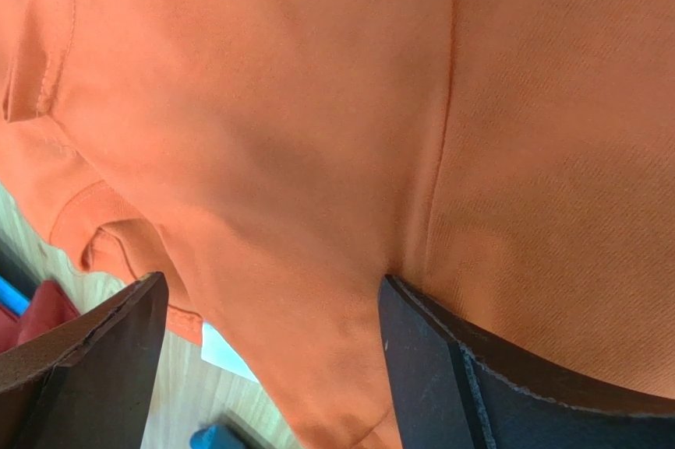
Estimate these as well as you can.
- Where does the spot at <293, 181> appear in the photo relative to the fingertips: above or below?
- In the photo, the spot at <293, 181> is above the fingertips.
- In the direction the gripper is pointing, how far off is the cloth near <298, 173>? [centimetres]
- Around 2.2 centimetres forward.
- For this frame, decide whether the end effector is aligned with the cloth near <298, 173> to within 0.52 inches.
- No
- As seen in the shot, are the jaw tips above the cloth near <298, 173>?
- No.
